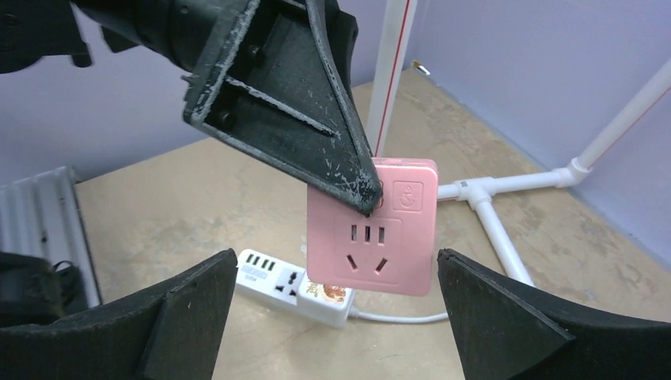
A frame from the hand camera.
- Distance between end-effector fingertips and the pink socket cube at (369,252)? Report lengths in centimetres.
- About 1.6cm
